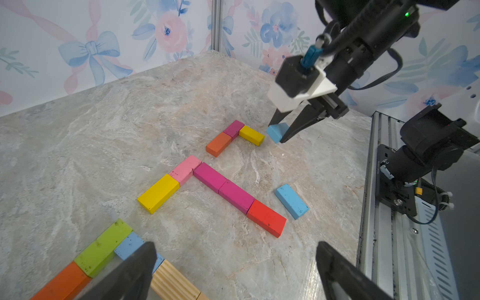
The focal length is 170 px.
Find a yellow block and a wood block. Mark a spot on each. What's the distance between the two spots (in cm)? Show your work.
Yellow block: pixel (162, 190), depth: about 28.2 cm
Wood block: pixel (69, 282), depth: about 19.3 cm
Difference across the image: about 10.7 cm
Depth difference = 28.2 - 19.3 = 8.9 cm
Total distance = sqrt(difference across the image^2 + depth difference^2) = sqrt(10.7^2 + 8.9^2) = 13.9 cm
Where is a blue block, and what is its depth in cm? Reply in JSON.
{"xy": [297, 207], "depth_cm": 29.5}
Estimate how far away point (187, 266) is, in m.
0.230
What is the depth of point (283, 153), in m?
0.399
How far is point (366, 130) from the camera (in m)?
0.510
